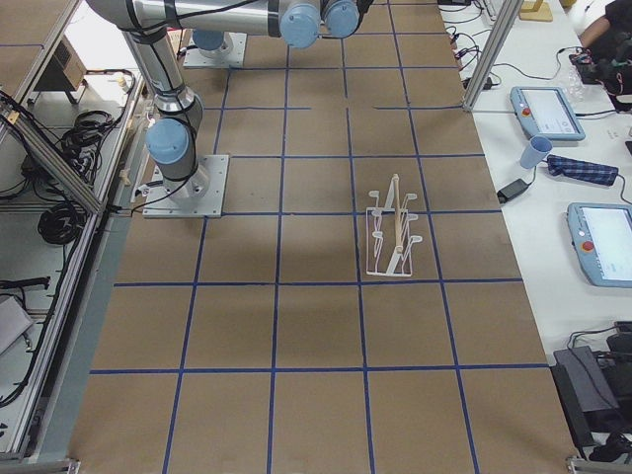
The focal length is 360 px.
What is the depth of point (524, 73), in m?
1.635
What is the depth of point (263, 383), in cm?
93.0
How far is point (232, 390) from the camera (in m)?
0.924
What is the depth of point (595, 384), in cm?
90.6
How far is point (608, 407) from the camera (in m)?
0.881
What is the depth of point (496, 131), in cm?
145.7
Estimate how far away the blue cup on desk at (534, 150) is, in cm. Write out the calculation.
Actual span ≈ 12.7 cm
Opposite edges: (523, 164), (546, 136)
Apparent span = √((546 − 523)² + (164 − 136)²) = 36 px
Distance = focal length × actual span / apparent span = 360 × 12.7 / 36 = 127.0 cm
